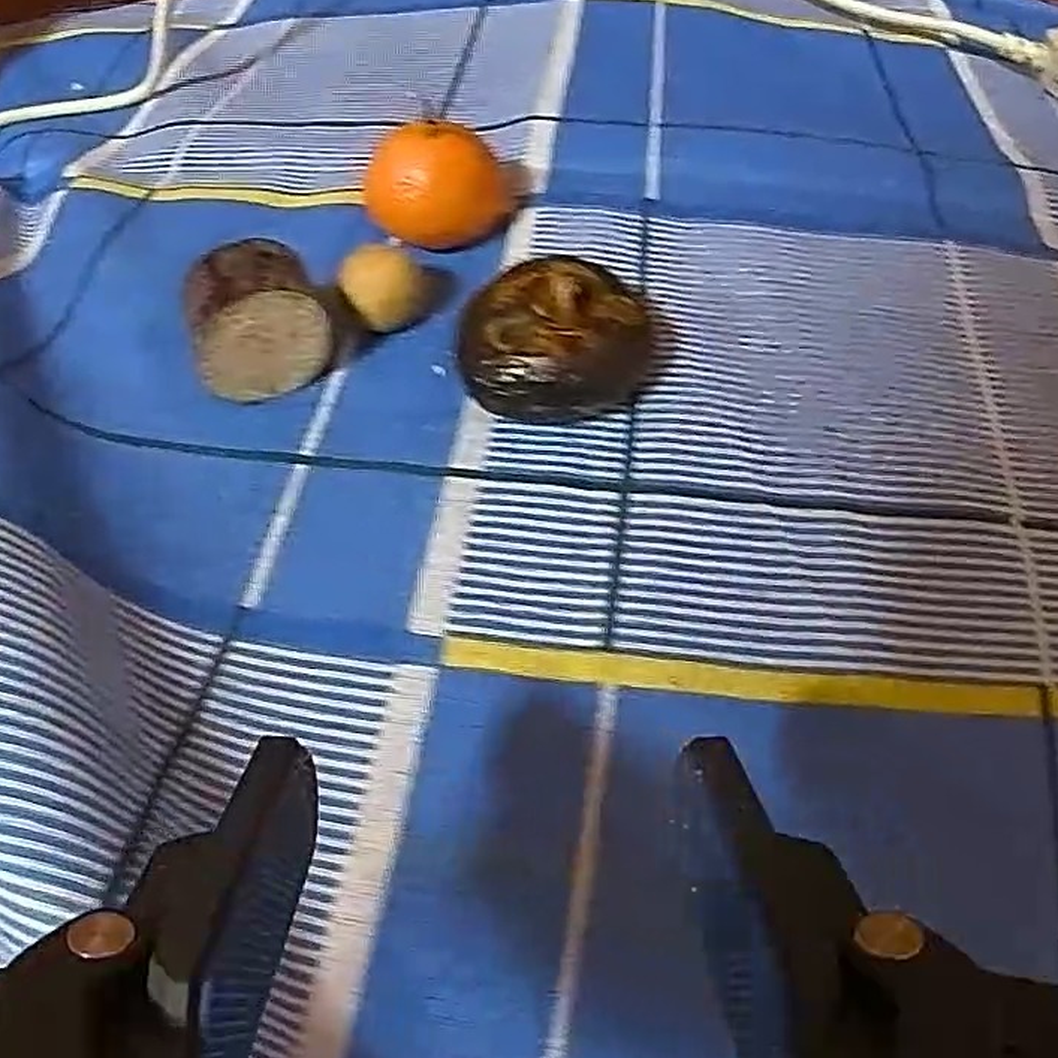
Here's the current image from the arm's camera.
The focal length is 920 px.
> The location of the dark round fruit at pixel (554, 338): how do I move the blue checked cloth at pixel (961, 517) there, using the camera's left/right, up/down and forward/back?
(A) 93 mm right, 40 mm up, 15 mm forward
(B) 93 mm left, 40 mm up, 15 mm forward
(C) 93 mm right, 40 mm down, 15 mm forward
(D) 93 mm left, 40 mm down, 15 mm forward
B
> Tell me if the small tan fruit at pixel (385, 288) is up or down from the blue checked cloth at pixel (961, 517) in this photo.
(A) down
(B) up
B
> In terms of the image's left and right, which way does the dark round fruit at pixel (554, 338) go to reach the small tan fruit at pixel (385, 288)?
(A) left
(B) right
A
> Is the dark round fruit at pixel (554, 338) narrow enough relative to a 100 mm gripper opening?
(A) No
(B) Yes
B
